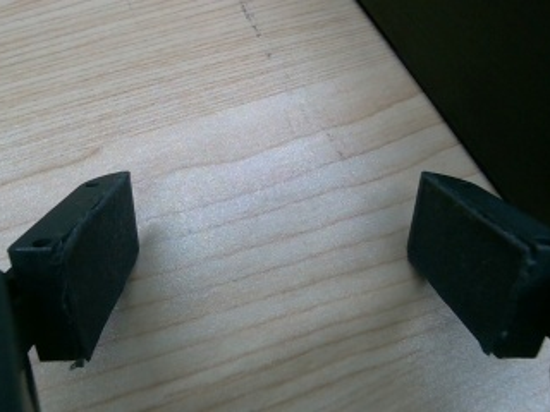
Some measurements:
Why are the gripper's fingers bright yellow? They aren't yellow; they're black.
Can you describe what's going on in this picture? Two dark gripper fingers are held apart over a pale surface with a wood grain, and there is nothing between them. A plain, very dark shape fills the upper right corner. The surface has a few faint dark marks near the top.
Find which of point x=336, y=33 and point x=7, y=138 lies farther from the camera. Point x=336, y=33.
Which is nearest the camera out of point x=408, y=69 and the point at x=519, y=95? The point at x=519, y=95.
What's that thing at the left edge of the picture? A robot gripper finger
How far away does point x=370, y=333 sit from the point where this was shot? [centimeters] No need to be exact. 10 cm.
